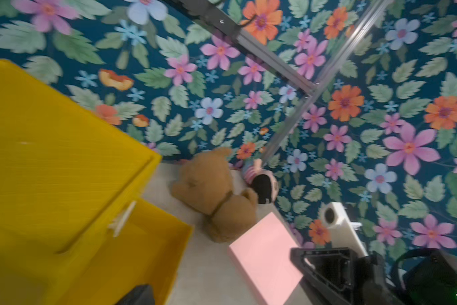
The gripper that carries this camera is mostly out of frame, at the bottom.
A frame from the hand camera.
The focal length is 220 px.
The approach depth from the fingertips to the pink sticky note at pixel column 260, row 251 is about 11.5 centimetres.
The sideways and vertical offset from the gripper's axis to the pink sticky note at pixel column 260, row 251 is 0.2 centimetres left and 9.5 centimetres down.
